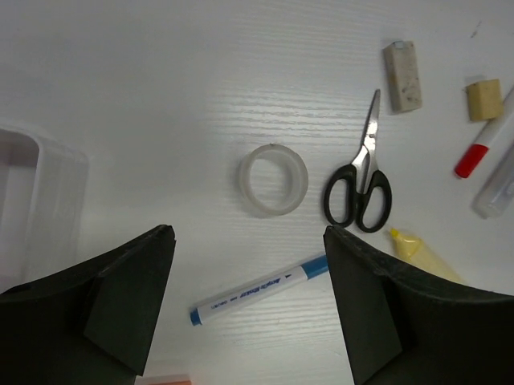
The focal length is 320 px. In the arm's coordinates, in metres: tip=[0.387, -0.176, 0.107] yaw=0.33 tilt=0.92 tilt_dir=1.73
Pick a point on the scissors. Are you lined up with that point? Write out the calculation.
Scissors: pixel (373, 180)
Where the gripper would land if it went straight down: (225, 220)
Error right in the picture ~ 0.117 m
Error up in the picture ~ 0.030 m
Picture right, in the arm's axes = (cos(yaw), sin(yaw)) = (cos(0.33), sin(0.33)) = (0.946, 0.324)
Picture up, in the arm's axes = (-sin(yaw), cos(yaw)) = (-0.324, 0.946)
Move = error right * picture right + error up * picture up = 0.117 * (0.946, 0.324) + 0.030 * (-0.324, 0.946) = (0.101, 0.066) m
New position = tip + move = (0.387, -0.176) + (0.101, 0.066) = (0.488, -0.110) m
Length of the move = sqrt(0.101**2 + 0.066**2) = 0.121 m
Lined up (within 0.02 m)? 0.121 >= 0.02, so no
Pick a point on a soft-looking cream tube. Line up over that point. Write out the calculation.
Soft-looking cream tube: pixel (413, 252)
Where the gripper would land if it went straight down: (225, 220)
Error right in the picture ~ 0.151 m
Error up in the picture ~ -0.028 m
Picture right, in the arm's axes = (cos(yaw), sin(yaw)) = (cos(0.33), sin(0.33)) = (0.946, 0.324)
Picture up, in the arm's axes = (-sin(yaw), cos(yaw)) = (-0.324, 0.946)
Move = error right * picture right + error up * picture up = 0.151 * (0.946, 0.324) + (-0.028) * (-0.324, 0.946) = (0.152, 0.022) m
New position = tip + move = (0.387, -0.176) + (0.152, 0.022) = (0.539, -0.154) m
Length of the move = sqrt(0.152**2 + 0.022**2) = 0.154 m
Already lined up (within 0.02 m)? 0.154 >= 0.02, so no
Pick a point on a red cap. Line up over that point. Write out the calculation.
Red cap: pixel (471, 158)
Where the gripper would land if it went straight down: (225, 220)
Error right in the picture ~ 0.208 m
Error up in the picture ~ 0.049 m
Picture right, in the arm's axes = (cos(yaw), sin(yaw)) = (cos(0.33), sin(0.33)) = (0.946, 0.324)
Picture up, in the arm's axes = (-sin(yaw), cos(yaw)) = (-0.324, 0.946)
Move = error right * picture right + error up * picture up = 0.208 * (0.946, 0.324) + 0.049 * (-0.324, 0.946) = (0.181, 0.114) m
New position = tip + move = (0.387, -0.176) + (0.181, 0.114) = (0.568, -0.062) m
Length of the move = sqrt(0.181**2 + 0.114**2) = 0.214 m
Already lined up (within 0.02 m)? 0.214 >= 0.02, so no
